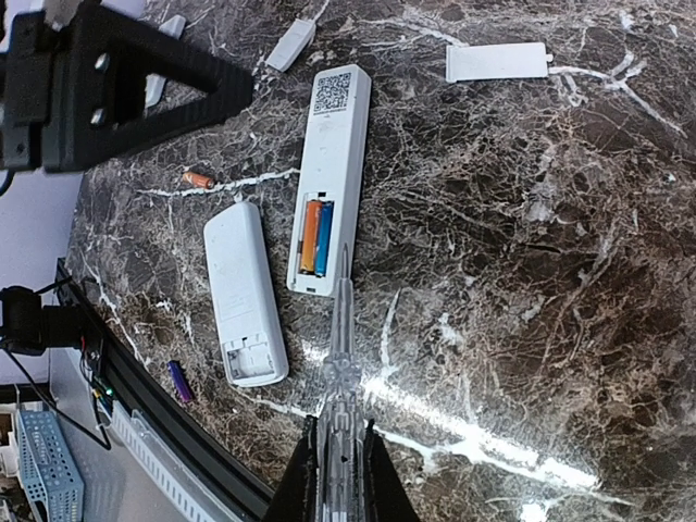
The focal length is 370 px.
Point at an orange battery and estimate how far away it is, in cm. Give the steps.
Pixel: (312, 214)
Endpoints: (306, 272), (314, 201)
Size in the image = sqrt((314 - 306)^2 + (272 - 201)^2) = 71 px
Real size: about 4.3 cm
Depth = focal length * real size / size in the image = 370 * 4.3 / 71 = 22.4 cm
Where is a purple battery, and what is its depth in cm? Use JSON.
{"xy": [175, 369], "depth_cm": 31.5}
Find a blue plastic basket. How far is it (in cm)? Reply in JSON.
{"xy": [51, 481], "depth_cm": 43.8}
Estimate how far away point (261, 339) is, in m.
0.246
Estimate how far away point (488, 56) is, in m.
0.188
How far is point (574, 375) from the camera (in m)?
0.154
